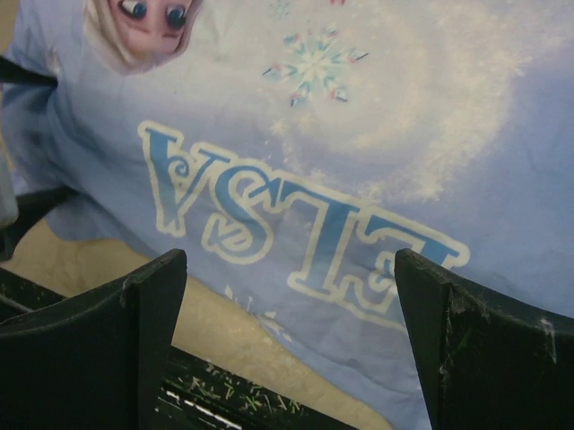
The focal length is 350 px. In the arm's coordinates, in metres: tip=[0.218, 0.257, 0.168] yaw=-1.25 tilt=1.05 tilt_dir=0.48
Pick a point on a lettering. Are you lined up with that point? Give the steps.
Lettering: pixel (332, 235)
Where the gripper would land if lowered straight down: (326, 261)
Gap right in the image ~ 0.005 m
Gap up in the image ~ 0.016 m
Image right, in the arm's axes = (cos(yaw), sin(yaw)) = (cos(-1.25), sin(-1.25)) = (0.315, -0.949)
Image up, in the arm's axes = (-sin(yaw), cos(yaw)) = (0.949, 0.315)
Move = gap right * image right + gap up * image up = 0.005 * (0.315, -0.949) + 0.016 * (0.949, 0.315) = (0.017, 0.000) m
Target = tip + move = (0.218, 0.257) + (0.017, 0.000) = (0.235, 0.257) m
Distance to move = sqrt(0.017**2 + 0.000**2) = 0.017 m
Lined up (within 0.02 m)? 0.017 < 0.02, so yes
